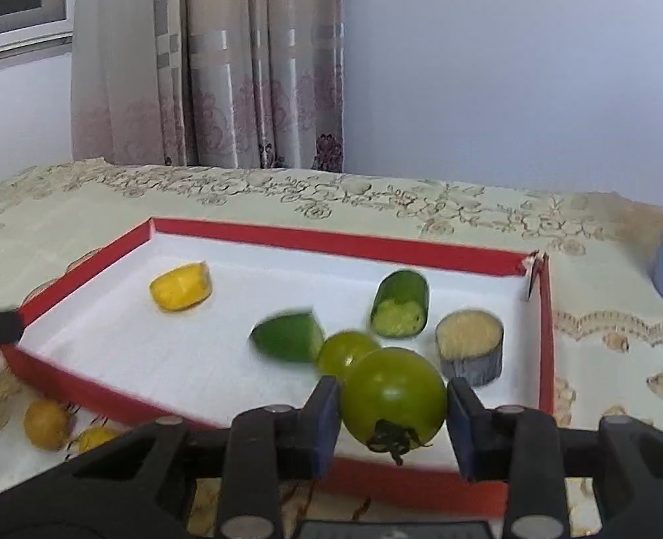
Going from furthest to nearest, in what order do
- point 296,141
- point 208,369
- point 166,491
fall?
point 296,141, point 208,369, point 166,491

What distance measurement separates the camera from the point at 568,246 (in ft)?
1.310

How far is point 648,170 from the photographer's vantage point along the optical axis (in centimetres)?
84.0

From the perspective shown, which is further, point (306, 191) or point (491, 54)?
point (491, 54)

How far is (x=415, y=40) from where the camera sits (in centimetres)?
108.4

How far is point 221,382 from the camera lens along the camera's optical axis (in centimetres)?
27.0

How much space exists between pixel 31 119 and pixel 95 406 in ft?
3.029

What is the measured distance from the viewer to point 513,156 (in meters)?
1.034

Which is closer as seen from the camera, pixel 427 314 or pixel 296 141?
pixel 427 314

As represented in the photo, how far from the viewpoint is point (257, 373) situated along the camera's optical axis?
10.88 inches

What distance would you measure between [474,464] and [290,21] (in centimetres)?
110.1

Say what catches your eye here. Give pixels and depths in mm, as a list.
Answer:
- green tomato (393, 402): 124 mm
- red tray (342, 238): 358 mm

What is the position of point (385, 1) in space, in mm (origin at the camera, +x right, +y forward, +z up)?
(117, 1096, 664)

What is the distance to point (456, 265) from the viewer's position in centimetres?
33.4

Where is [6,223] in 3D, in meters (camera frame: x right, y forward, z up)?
(-0.404, 0.513, 0.055)

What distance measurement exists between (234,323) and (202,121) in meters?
0.725

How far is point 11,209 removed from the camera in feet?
1.802

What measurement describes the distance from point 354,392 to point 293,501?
0.326 ft
